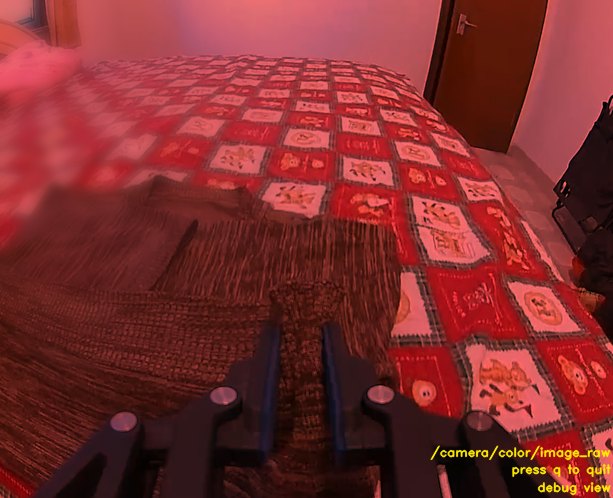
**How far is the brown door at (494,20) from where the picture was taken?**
Estimated at 158.4 cm.

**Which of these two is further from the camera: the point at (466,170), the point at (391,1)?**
The farther one is the point at (391,1).

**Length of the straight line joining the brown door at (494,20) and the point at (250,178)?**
Somewhere around 236.7 cm.

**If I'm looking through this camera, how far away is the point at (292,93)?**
That's 74.9 cm.

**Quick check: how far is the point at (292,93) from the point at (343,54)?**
Roughly 154.4 cm.

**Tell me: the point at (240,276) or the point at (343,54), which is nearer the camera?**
The point at (240,276) is in front.

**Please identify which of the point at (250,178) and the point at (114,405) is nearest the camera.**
The point at (114,405).

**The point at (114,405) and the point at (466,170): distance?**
Straight line: 58.0 cm.

